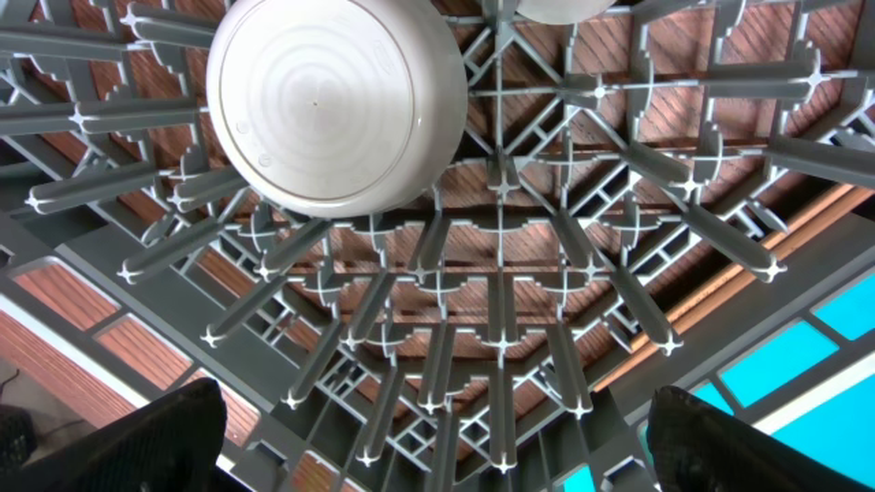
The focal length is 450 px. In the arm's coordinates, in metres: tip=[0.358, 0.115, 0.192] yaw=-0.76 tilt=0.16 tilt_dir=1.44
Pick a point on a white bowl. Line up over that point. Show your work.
White bowl: pixel (338, 84)
Spot straight below the gripper: (467, 203)
Gap right in the picture ~ -0.049 m
Gap up in the picture ~ 0.066 m
Picture right, in the arm's axes = (cos(yaw), sin(yaw)) = (cos(-0.76), sin(-0.76)) = (0.725, -0.689)
Picture up, in the arm's axes = (-sin(yaw), cos(yaw)) = (0.689, 0.725)
Move = gap right * picture right + gap up * picture up = -0.049 * (0.725, -0.689) + 0.066 * (0.689, 0.725) = (0.010, 0.082) m
New position = tip + move = (0.358, 0.115) + (0.010, 0.082) = (0.368, 0.197) m
Distance to move = sqrt(0.010**2 + 0.082**2) = 0.083 m
Lined up before the move (within 0.02 m)? 0.083 >= 0.02, so no
